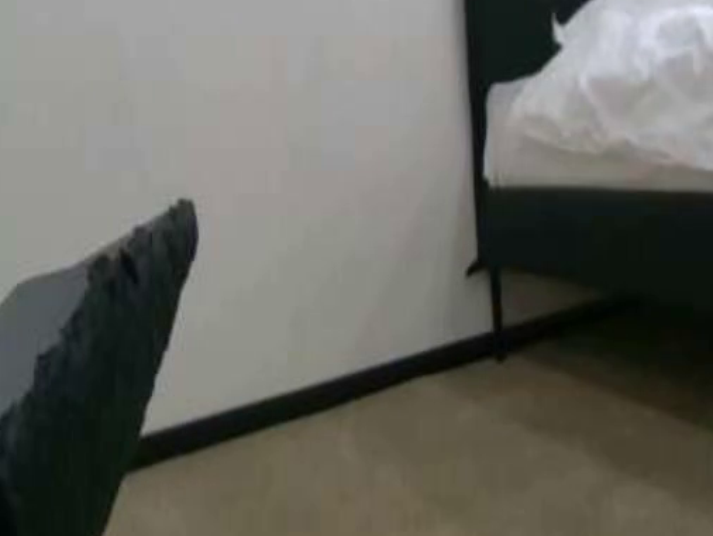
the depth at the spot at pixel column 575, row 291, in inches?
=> Approximately 68.3 in.
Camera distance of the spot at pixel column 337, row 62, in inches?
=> The depth is 56.5 in.
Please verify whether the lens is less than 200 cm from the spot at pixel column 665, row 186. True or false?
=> true
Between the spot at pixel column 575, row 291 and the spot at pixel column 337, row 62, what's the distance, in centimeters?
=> The distance is about 77.0 cm.
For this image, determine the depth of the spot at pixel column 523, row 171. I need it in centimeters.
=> Its depth is about 138.1 cm.
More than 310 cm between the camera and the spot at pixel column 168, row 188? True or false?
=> false
